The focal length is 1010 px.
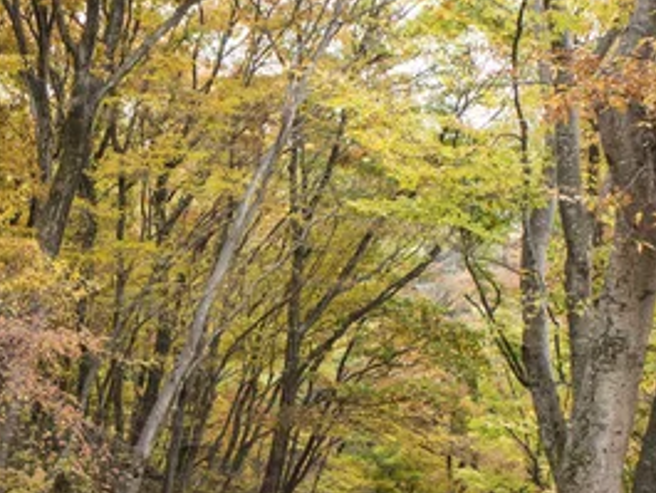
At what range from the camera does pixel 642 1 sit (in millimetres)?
8588

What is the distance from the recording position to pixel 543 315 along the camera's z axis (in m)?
9.97

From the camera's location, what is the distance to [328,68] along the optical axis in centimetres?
1555

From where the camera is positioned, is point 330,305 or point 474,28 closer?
point 474,28

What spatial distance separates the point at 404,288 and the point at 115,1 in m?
9.54

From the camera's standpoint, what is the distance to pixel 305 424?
1889 centimetres

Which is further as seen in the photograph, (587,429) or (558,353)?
(558,353)

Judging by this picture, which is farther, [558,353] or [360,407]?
[360,407]

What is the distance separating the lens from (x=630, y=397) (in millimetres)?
8137

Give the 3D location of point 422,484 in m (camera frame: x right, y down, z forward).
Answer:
(2.52, 6.45, 27.75)

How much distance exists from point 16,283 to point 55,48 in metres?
6.36

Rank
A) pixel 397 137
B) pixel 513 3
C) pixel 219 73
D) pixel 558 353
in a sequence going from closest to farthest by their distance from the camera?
pixel 513 3 < pixel 397 137 < pixel 558 353 < pixel 219 73

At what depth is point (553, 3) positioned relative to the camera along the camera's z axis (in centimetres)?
939

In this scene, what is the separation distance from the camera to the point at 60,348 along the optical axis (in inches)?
436

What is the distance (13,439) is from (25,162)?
5.49 m

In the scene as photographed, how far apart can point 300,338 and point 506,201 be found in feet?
29.5

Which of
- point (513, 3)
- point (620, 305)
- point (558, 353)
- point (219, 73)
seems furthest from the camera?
point (219, 73)

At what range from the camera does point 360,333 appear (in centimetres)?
2038

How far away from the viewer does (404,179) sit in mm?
11552

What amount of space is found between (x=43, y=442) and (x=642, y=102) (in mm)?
8653

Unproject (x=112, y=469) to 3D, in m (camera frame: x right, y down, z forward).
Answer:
(-3.01, 3.13, 13.80)

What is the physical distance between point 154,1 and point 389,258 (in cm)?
676

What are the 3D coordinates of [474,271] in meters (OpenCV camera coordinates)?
(1.84, 0.33, 13.46)
